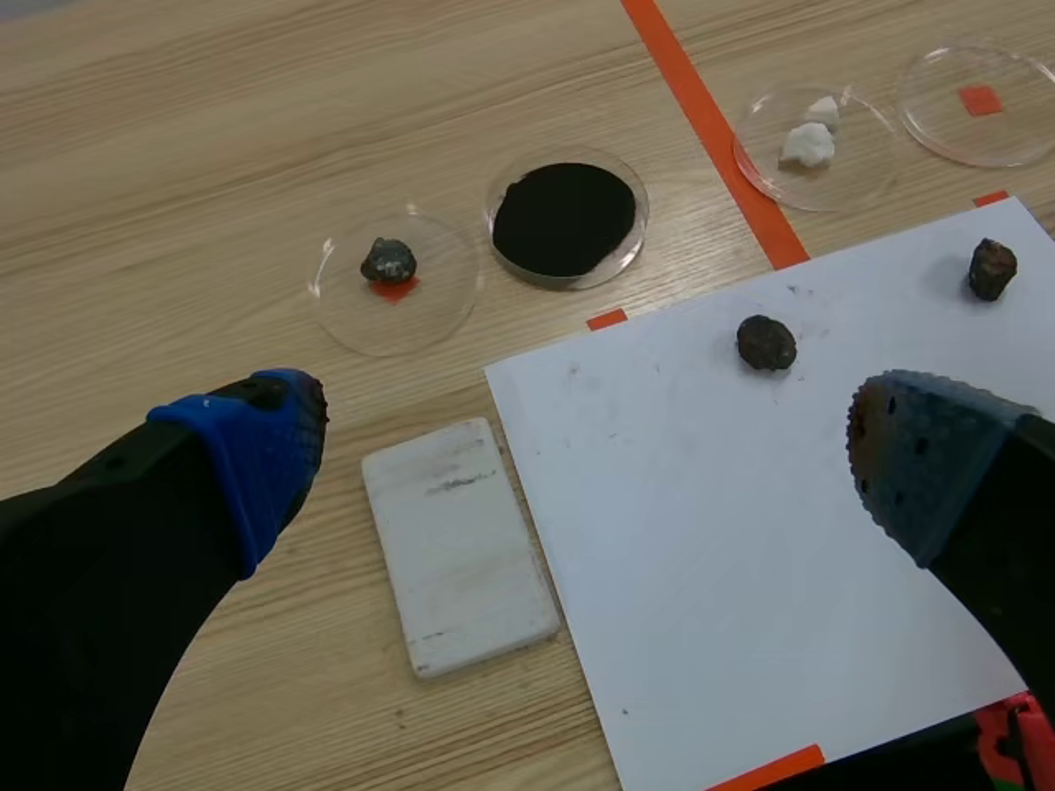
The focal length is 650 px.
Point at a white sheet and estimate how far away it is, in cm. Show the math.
Pixel: (775, 542)
Endpoints: (760, 278), (907, 734)
Apparent size = sqrt((907 - 760)^2 + (734 - 278)^2) = 479 px
Physical size: about 21.4 cm
Depth = focal length * physical size / apparent size = 650 * 21.4 / 479 = 29.0 cm
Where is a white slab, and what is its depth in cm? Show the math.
Pixel: (459, 542)
Endpoints: (415, 439), (491, 656)
Apparent size = sqrt((491 - 415)^2 + (656 - 439)^2) = 230 px
Physical size: about 10.2 cm
Depth = focal length * physical size / apparent size = 650 * 10.2 / 230 = 28.8 cm
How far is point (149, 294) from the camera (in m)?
0.36
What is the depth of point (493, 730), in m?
0.26
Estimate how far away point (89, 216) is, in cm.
39.2
